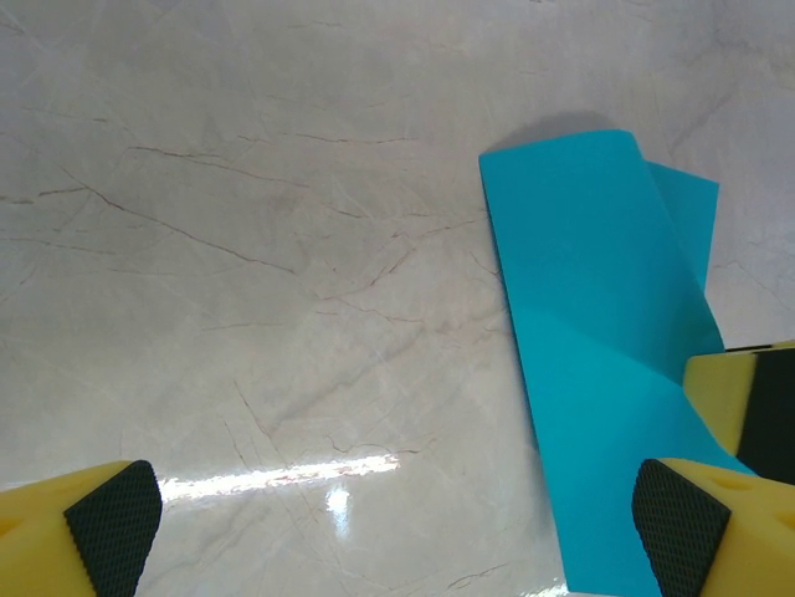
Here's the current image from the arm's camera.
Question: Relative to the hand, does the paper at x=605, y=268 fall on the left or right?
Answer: right

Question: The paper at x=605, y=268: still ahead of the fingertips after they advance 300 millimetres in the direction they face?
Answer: no

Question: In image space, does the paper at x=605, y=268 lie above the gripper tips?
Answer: yes

